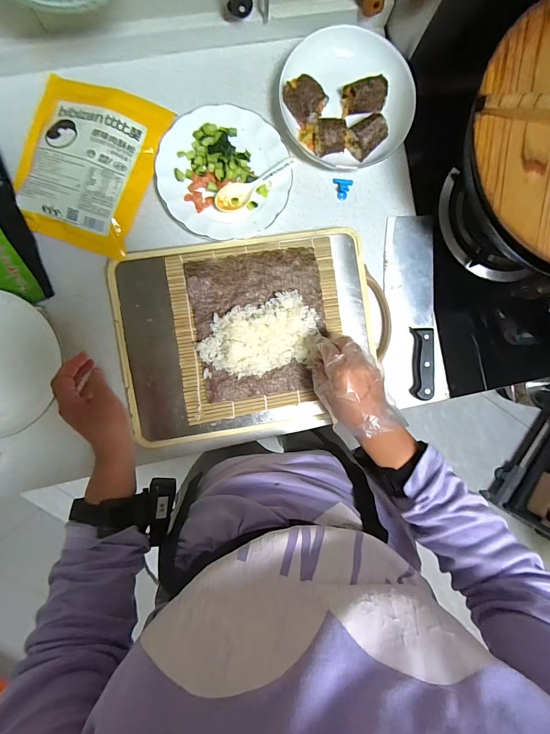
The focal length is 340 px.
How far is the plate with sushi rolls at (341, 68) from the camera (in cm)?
49.8
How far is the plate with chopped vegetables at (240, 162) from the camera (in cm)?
49.6
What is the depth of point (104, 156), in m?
0.455
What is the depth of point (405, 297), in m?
0.517
